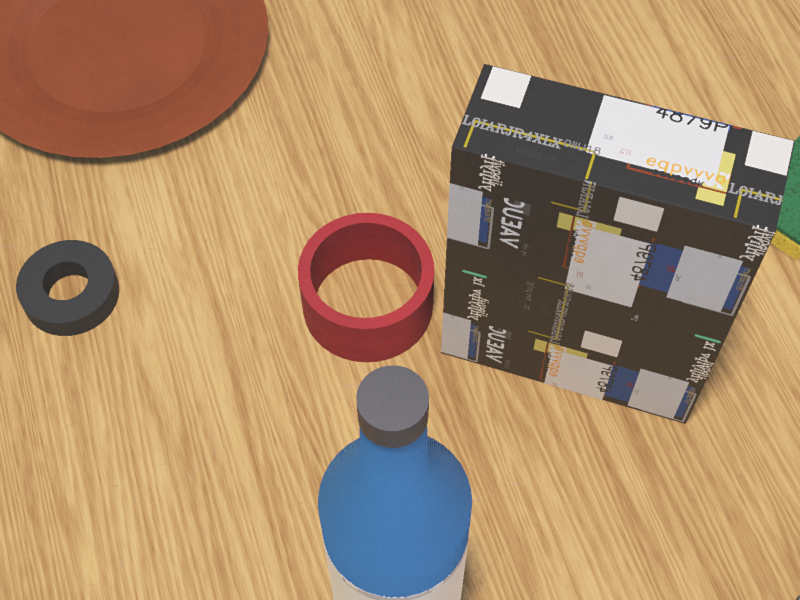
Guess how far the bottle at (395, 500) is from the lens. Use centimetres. 55.5 cm.
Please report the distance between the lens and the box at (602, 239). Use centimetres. 67.8 cm.
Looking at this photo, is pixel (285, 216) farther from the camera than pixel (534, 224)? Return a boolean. True
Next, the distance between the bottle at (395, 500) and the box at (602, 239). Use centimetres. 20.9 cm.
